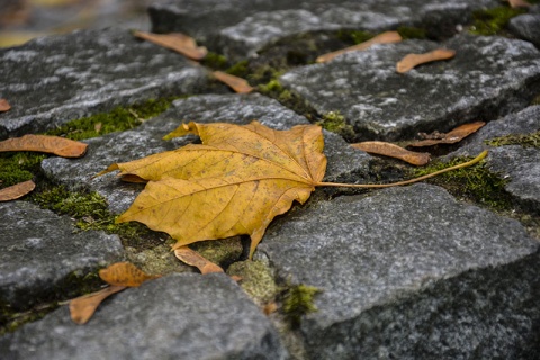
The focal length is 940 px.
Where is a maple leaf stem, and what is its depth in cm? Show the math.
Pixel: (407, 181)
Edge pixels: (317, 186), (486, 154)
Size in the image = √((486 − 317)² + (186 − 154)²) = 172 px
Actual size ≈ 8.9 cm
Depth = focal length × actual size ÷ size in the image = 940 × 8.9 ÷ 172 = 48.6 cm
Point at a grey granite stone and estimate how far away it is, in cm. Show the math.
Pixel: (168, 124)
Edge pixels: (42, 164), (368, 155)
Size in the image = √((368 − 42)² + (164 − 155)²) = 326 px
Actual size ≈ 18.2 cm
Depth = focal length × actual size ÷ size in the image = 940 × 18.2 ÷ 326 = 52.5 cm
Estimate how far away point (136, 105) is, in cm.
57.5
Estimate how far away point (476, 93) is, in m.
0.55
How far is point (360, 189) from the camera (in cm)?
48.6
